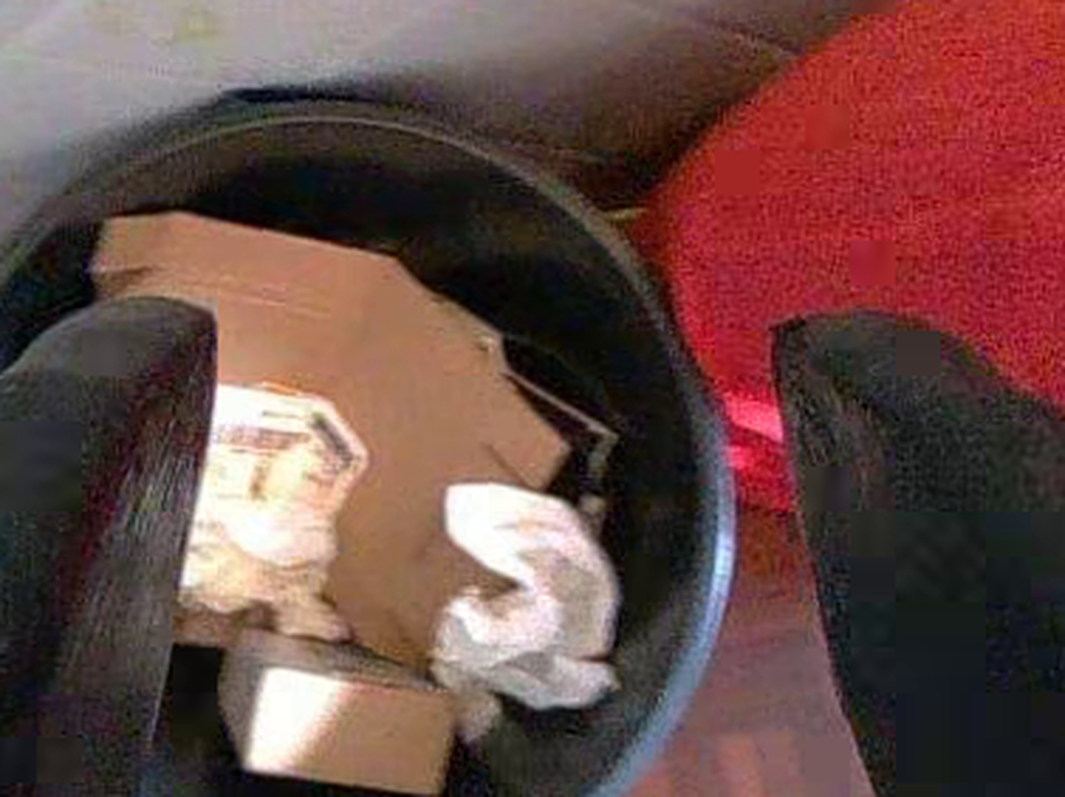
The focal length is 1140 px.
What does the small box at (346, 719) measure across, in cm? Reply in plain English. The physical width of the small box at (346, 719) comes out to 5.9 cm.
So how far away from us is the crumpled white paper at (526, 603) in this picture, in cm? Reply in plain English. From the lens, the crumpled white paper at (526, 603) is about 45.0 cm away.
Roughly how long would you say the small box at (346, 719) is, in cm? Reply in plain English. The real-world length of the small box at (346, 719) comes to approximately 10.3 cm.
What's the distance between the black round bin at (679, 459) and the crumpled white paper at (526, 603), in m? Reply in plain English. The black round bin at (679, 459) and the crumpled white paper at (526, 603) sit about 0.084 m from each other.
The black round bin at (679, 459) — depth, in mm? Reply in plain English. The range from the camera to the black round bin at (679, 459) is 432 mm.
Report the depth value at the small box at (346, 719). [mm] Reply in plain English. Measured from the camera, the small box at (346, 719) is 457 mm away.
